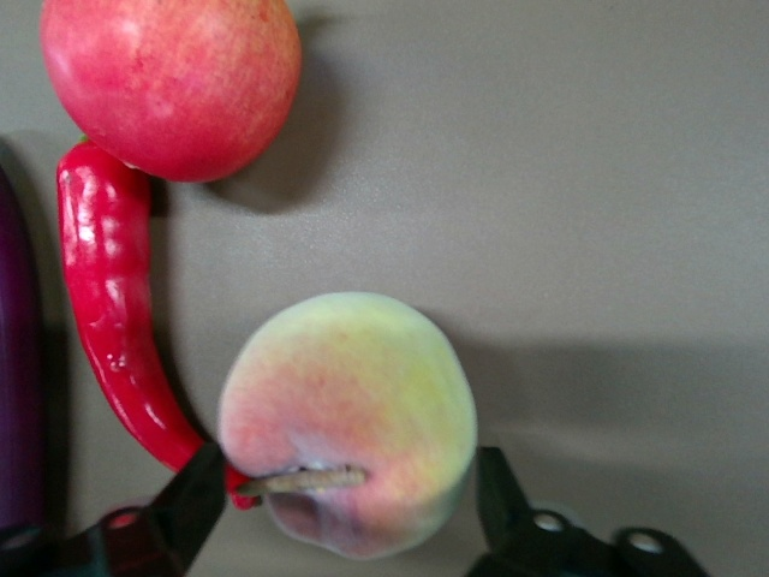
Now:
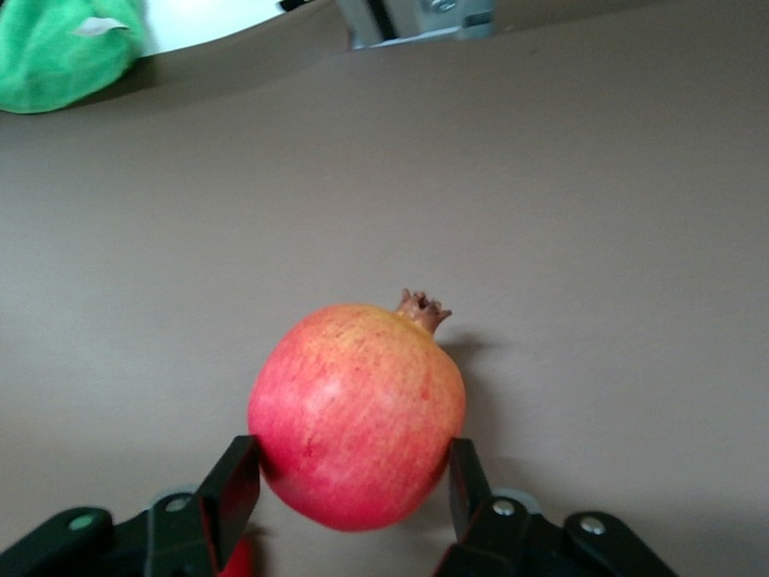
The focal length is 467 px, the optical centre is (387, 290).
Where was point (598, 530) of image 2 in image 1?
on the gripper
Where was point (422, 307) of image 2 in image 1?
out of view
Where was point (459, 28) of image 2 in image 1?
out of view
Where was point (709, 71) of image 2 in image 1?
out of view
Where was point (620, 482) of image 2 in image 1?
[518, 60]
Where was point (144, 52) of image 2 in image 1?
out of view
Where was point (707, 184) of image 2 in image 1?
out of view
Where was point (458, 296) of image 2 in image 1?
out of view
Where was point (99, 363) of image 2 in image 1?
out of view
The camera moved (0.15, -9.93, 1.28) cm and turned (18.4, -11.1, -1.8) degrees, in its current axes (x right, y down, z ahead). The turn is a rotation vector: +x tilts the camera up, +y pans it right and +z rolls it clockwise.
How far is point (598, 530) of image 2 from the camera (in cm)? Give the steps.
Same point in image 1: it moves with the camera, so can't triangulate
Depth by eye ≈ 10.1 cm
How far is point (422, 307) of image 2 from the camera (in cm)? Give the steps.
Same point in image 1: out of view, so can't triangulate
Depth by eye ≈ 17.1 cm
